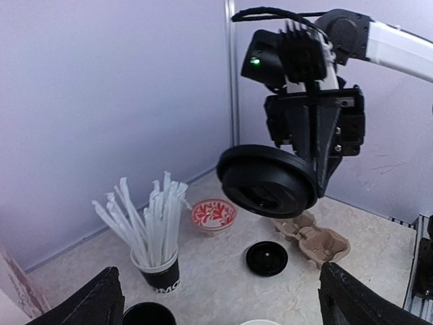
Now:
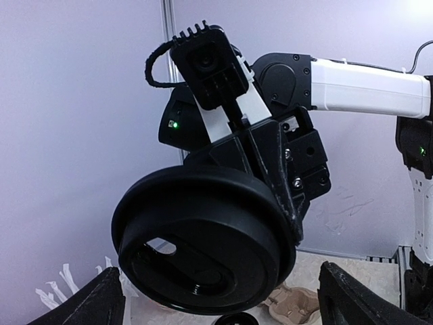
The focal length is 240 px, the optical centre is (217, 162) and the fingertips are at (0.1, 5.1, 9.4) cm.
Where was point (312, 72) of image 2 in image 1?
[369, 30]
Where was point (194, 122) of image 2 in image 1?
[273, 63]
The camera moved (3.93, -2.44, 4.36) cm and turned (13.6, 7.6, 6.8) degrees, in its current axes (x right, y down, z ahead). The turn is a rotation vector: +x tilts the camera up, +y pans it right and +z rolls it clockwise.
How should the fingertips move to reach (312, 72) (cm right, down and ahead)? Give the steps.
Same point in image 1: (369, 30)
Lens distortion: too large to triangulate
Estimated depth ≈ 22.0 cm
Right of the camera ≈ 9.7 cm
Down from the camera ≈ -9.3 cm
From the fingertips = (right, down, depth) − fingertips = (9.7, -9.3, 22.0) − (0.1, 5.1, 9.4) = (9.6, -14.4, 12.6) cm
Between the fingers? no
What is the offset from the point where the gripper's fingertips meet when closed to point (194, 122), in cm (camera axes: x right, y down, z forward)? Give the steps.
Same point in image 1: (273, 63)
Lens distortion: too large to triangulate
Estimated depth ≈ 23.5 cm
Right of the camera = (x − centre x) × depth / focal length = (194 − 217) × 23.5 / 240 = -2.3 cm
Down from the camera = (y − centre y) × depth / focal length = (122 − 162) × 23.5 / 240 = -3.9 cm
From the fingertips = (right, down, depth) − fingertips = (-2.3, -3.9, 23.5) − (0.1, 5.1, 9.4) = (-2.4, -9.0, 14.1) cm
Between the fingers? no
